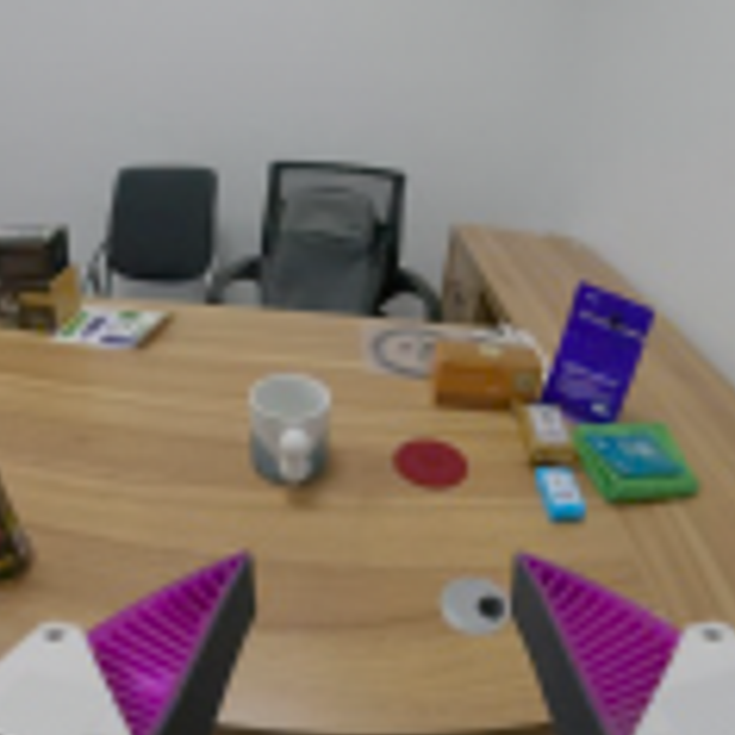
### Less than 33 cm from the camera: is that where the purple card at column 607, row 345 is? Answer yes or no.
No.

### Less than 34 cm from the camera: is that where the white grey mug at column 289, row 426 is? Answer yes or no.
No.

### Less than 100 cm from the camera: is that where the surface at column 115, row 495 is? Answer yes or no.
Yes.

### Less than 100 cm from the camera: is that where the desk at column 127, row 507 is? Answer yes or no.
Yes.

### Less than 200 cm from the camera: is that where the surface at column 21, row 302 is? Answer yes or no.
Yes.

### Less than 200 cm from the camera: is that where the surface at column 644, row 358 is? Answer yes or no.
Yes.

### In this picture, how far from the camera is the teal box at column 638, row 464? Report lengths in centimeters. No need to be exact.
The z-distance from the camera to the teal box at column 638, row 464 is 64 cm.

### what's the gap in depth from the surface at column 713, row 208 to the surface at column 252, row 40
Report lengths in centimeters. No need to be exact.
The depth gap between the surface at column 713, row 208 and the farther surface at column 252, row 40 is 60 cm.

